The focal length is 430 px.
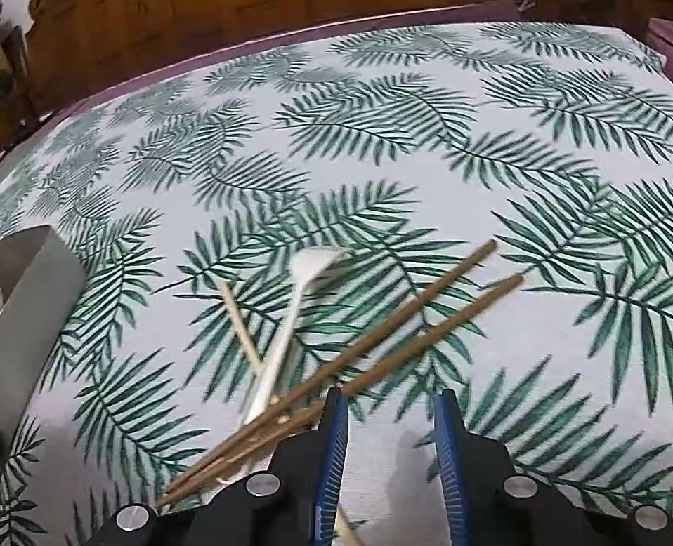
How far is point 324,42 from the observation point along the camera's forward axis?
0.60 m

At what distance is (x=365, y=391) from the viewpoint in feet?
0.62

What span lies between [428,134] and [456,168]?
0.06 m

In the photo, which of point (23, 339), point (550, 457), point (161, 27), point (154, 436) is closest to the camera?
point (550, 457)

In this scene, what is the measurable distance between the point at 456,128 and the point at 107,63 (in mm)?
1700

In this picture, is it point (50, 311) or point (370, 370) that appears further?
point (50, 311)

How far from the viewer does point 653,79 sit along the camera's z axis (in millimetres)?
331

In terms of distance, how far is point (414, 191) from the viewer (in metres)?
0.28

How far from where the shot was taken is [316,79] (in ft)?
1.57

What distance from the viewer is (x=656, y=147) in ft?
0.84

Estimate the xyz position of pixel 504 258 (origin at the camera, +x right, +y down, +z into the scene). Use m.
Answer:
(0.090, -0.008, 0.221)

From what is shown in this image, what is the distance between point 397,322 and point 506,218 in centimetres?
9.5

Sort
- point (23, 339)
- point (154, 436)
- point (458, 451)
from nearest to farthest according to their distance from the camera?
1. point (458, 451)
2. point (154, 436)
3. point (23, 339)

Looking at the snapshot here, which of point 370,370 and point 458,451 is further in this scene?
point 370,370

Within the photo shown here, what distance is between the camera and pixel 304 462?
8.8 centimetres

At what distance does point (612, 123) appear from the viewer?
0.29m

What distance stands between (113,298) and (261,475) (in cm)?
26.0

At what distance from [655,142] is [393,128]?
0.22m

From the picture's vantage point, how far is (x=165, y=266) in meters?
0.30

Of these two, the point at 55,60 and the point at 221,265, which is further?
the point at 55,60

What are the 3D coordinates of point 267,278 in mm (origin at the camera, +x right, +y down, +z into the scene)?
(-42, 3, 259)

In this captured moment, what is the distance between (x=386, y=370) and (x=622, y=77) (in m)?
0.40

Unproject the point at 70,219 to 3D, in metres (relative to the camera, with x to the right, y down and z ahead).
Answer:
(-0.299, -0.063, 0.417)
